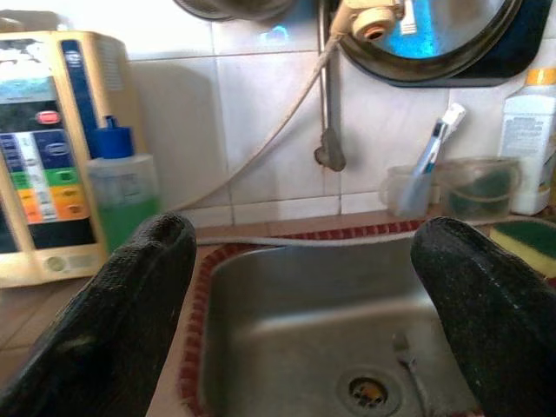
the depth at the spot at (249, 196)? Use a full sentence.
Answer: The estimated depth of the spot at (249, 196) from the camera is 593 mm.
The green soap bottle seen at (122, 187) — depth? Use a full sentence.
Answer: From the viewpoint of this photo, the green soap bottle seen at (122, 187) is 309 mm away.
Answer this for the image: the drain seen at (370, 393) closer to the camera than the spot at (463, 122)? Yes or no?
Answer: yes
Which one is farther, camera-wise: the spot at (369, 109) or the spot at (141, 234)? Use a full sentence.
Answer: Between the spot at (369, 109) and the spot at (141, 234), the greater distance from the camera belongs to the spot at (369, 109).
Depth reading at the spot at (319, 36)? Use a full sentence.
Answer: The spot at (319, 36) sits 522 mm from the camera.
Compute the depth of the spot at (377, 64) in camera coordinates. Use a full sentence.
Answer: In camera coordinates, the spot at (377, 64) has a depth of 516 mm.
